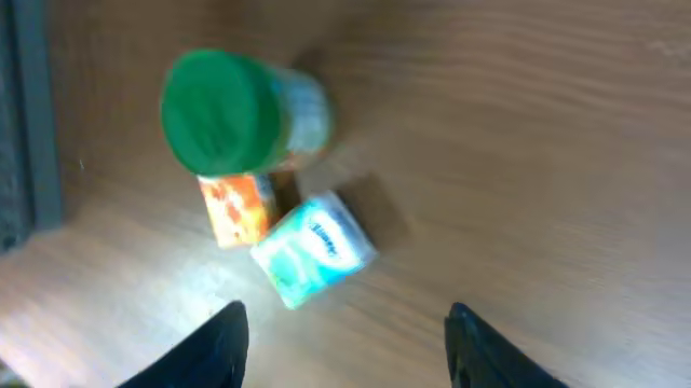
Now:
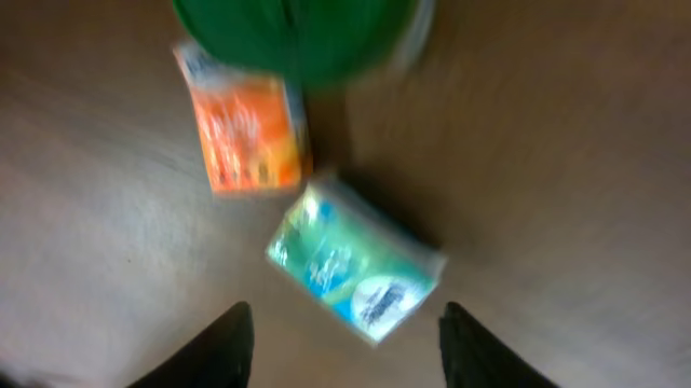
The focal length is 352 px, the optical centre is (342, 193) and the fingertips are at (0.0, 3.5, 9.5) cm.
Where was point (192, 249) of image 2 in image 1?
[217, 292]
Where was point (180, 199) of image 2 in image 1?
[208, 256]
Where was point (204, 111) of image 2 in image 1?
[209, 197]
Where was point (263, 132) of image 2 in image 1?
[244, 205]
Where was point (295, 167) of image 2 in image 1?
[264, 224]
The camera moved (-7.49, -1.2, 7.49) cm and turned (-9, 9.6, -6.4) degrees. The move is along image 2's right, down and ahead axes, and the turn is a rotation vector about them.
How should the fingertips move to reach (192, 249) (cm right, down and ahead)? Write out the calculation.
In image 1: (217, 292)
Lens distortion: small
Without the rotation = (217, 292) rotated by (9, -9.6, 6.4) degrees = (143, 221)
Disparity in x = 143 - 192 = -49 px
Pixels from centre = 143 - 342 = -199 px
Depth = (focal length × move right - pixels from centre × move ahead) / disparity = (352 × (-7.49) - (-199) × 7.49) / (-49) = (-2636.48 - (-1490.51)) / (-49) = -1145.97 / (-49) = 23.4 cm
Right of the camera = (x - centre x) × depth / focal length = (192 - 342) × 23.4 / 352 = -10.0 cm
Down from the camera = (y - centre y) × depth / focal length = (249 - 193) × 23.4 / 352 = 3.7 cm
Offset = (right, down, depth) - fingertips = (-10.0, 3.7, 23.4) - (0.0, 3.5, 9.5) = (-10.0, 0.2, 13.9) cm
Between the fingers? no
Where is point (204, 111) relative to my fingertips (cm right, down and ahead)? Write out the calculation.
In image 1: (209, 197)
Lens distortion: small
Without the rotation = (209, 197) rotated by (9, -9.6, 6.4) degrees = (137, 119)
Disparity in x = 137 - 204 = -67 px
Pixels from centre = 137 - 342 = -205 px
Depth = (focal length × move right - pixels from centre × move ahead) / disparity = (352 × (-7.49) - (-205) × 7.49) / (-67) = (-2636.48 - (-1535.45)) / (-67) = -1101.03 / (-67) = 16.4 cm
Right of the camera = (x - centre x) × depth / focal length = (204 - 342) × 16.4 / 352 = -6.4 cm
Down from the camera = (y - centre y) × depth / focal length = (111 - 193) × 16.4 / 352 = -3.8 cm
Offset = (right, down, depth) - fingertips = (-6.4, -3.8, 16.4) - (0.0, 3.5, 9.5) = (-6.4, -7.3, 6.9) cm
Between the fingers? no
